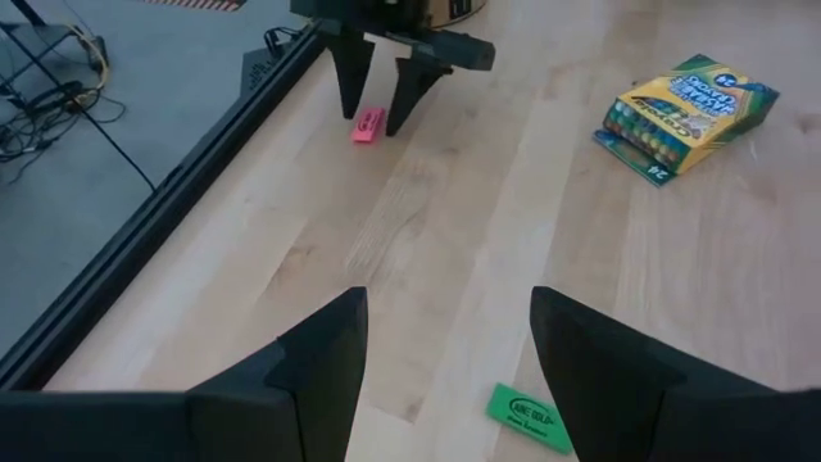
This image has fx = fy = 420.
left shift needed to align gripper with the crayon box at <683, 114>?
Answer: nope
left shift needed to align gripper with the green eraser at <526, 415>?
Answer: nope
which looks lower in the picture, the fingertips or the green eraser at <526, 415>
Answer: the green eraser at <526, 415>
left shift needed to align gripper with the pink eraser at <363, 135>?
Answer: yep
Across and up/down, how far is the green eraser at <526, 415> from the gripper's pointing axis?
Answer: 0.053 m to the right; 0.118 m down
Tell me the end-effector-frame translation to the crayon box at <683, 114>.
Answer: 0.196 m to the right; 0.034 m up; 0.234 m forward
